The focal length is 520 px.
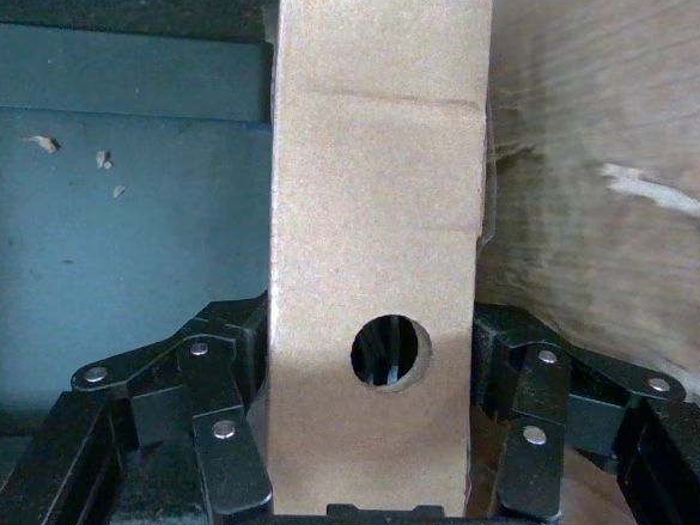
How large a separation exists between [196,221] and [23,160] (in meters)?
0.091

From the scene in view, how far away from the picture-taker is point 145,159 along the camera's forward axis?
270mm

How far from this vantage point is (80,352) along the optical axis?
27.8 centimetres

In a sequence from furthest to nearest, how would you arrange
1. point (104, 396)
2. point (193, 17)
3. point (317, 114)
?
point (193, 17) > point (317, 114) > point (104, 396)

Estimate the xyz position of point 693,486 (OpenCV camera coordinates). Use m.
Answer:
(0.055, 0.036, 0.085)

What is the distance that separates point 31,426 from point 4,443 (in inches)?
0.80

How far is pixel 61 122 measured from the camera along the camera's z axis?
258 mm

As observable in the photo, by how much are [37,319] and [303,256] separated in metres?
0.215

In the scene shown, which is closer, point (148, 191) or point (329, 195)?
point (329, 195)

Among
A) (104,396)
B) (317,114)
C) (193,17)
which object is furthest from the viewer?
(193,17)

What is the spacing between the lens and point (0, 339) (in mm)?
268

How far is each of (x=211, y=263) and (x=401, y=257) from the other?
181mm

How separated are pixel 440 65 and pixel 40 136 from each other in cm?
22.1

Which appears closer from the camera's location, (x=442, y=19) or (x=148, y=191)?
(x=442, y=19)

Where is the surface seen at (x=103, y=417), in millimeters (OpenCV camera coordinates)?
(-45, 28, 92)

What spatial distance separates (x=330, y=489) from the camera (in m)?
0.130

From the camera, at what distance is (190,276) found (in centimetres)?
28.5

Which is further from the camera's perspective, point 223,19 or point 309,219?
point 223,19

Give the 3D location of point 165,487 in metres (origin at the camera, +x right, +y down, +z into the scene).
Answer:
(-0.080, 0.098, 0.221)

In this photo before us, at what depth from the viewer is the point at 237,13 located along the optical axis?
0.748 feet

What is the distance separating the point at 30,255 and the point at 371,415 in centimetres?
22.3

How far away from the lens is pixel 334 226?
0.127 metres

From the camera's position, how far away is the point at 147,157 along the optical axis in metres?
0.270
